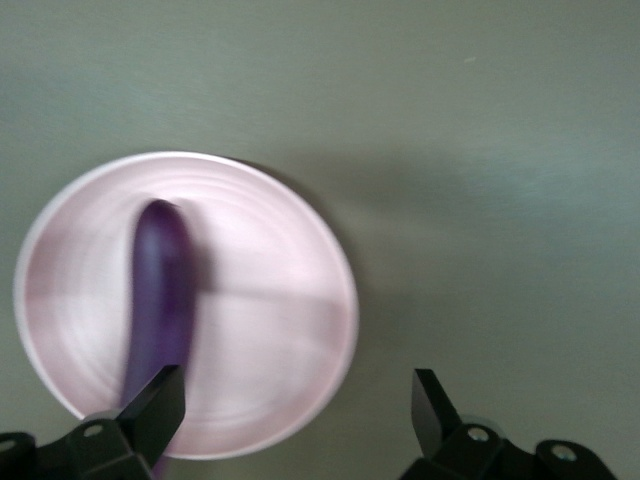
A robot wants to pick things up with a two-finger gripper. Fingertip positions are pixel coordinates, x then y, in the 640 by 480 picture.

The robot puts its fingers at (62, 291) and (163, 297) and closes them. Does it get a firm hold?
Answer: No

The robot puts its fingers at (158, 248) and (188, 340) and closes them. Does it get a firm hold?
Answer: No

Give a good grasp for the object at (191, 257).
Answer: [[123, 289], [223, 302]]

